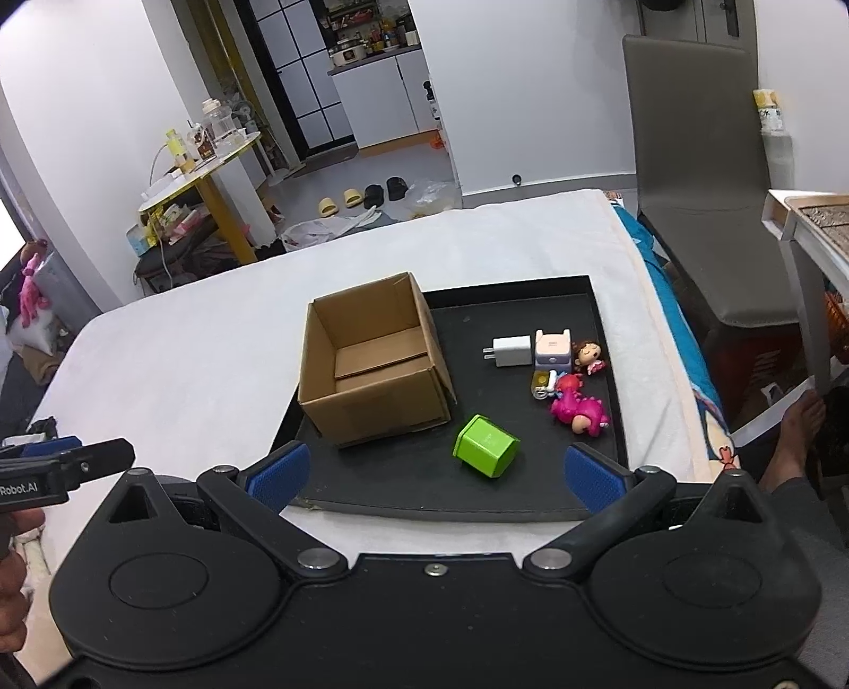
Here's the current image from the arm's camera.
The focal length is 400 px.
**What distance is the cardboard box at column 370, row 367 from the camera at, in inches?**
22.1 inches

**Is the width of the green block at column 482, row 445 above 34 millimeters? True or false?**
true

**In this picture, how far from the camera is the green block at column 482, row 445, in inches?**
15.2 inches

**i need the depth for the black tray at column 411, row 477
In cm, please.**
43.2 centimeters

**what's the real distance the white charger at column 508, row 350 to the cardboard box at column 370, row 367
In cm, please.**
20.0 centimeters

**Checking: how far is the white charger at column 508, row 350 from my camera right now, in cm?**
49.0 centimeters

